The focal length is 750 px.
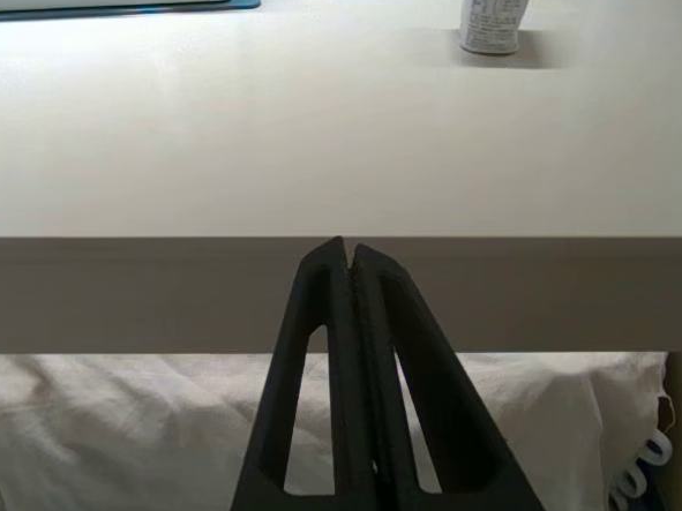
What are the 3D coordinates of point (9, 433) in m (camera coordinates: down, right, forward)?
(0.173, -0.323, 0.699)

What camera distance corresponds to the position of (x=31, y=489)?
0.721m

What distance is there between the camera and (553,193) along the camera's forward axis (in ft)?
1.464

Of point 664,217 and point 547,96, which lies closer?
point 664,217

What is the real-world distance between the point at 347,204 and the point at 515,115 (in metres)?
0.152

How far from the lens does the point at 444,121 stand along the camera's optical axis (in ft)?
1.652

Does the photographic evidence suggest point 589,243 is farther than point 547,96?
No

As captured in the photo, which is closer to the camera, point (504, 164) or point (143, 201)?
point (143, 201)

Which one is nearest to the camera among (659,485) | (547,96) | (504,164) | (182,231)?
(182,231)

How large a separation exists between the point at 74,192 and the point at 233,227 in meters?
0.100

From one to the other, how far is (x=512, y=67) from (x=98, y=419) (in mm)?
491

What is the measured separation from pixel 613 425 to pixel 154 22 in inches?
21.92

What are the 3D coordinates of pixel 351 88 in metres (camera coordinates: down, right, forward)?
(-0.116, 0.006, 0.532)

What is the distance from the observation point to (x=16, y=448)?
2.307 feet

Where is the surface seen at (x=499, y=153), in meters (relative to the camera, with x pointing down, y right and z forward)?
(-0.062, 0.097, 0.476)

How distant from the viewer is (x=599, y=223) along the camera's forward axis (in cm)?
42.7

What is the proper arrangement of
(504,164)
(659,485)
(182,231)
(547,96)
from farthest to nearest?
(659,485) > (547,96) > (504,164) > (182,231)

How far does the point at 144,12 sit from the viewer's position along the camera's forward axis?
619mm

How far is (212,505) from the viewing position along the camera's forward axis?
74.1 centimetres

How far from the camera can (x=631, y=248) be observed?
0.423 m

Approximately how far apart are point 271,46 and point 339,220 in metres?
0.221

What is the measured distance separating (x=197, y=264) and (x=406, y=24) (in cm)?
30.6

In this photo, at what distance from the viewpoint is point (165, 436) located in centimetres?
71.8
